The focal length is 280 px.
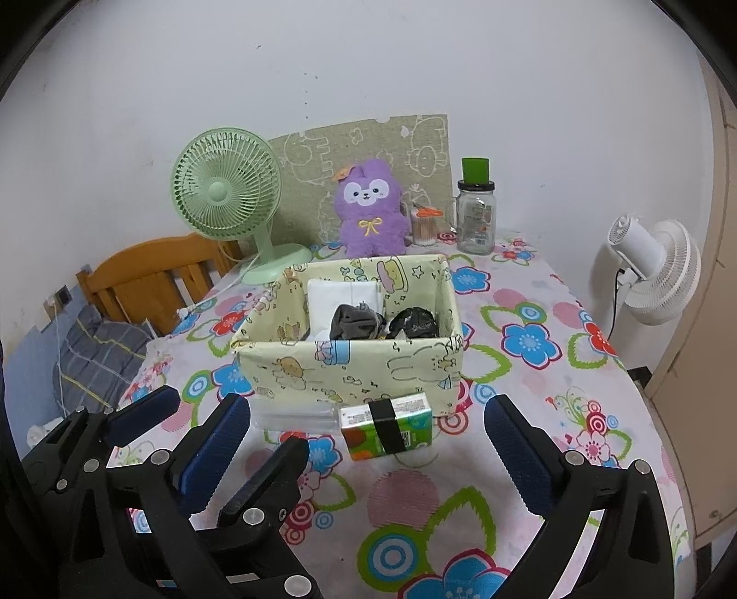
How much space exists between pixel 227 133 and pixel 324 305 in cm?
34.7

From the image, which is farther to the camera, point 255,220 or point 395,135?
point 395,135

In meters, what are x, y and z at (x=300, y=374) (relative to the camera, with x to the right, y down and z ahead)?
(-0.056, 0.050, 0.232)

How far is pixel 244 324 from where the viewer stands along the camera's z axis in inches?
10.07

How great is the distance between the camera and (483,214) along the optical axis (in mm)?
475

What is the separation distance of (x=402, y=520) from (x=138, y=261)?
1.03 m

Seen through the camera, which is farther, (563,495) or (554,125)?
(554,125)

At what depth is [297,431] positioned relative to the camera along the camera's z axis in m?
0.26

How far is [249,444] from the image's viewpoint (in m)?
0.26

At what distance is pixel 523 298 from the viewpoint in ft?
1.27

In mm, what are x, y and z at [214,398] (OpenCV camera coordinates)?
(-193, 105, 314)

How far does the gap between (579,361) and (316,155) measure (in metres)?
0.64

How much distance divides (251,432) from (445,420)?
20.0cm

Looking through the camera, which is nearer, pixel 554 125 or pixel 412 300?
pixel 412 300

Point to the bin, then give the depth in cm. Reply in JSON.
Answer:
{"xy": [350, 364], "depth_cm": 21.7}

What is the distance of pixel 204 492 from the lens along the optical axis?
0.217ft

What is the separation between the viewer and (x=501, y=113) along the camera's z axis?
462 mm

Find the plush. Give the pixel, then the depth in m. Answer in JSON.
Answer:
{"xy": [371, 212], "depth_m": 0.522}

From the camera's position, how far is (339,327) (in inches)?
10.90
